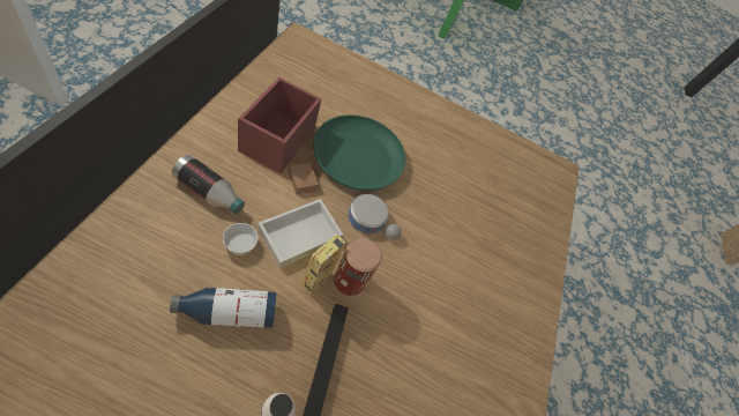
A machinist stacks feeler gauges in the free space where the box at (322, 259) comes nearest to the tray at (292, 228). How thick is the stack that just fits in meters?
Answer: 0.035 m
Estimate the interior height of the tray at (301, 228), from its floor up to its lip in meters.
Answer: 0.021 m
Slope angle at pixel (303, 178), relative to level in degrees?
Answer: 0°
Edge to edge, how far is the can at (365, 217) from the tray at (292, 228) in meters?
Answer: 0.039 m
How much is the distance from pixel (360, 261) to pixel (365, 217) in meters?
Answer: 0.173 m
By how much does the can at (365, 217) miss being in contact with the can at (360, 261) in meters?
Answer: 0.081 m
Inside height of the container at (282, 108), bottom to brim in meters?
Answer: 0.097 m
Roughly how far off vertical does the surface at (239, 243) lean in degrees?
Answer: 90°
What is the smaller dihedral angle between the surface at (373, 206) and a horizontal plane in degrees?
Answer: 0°
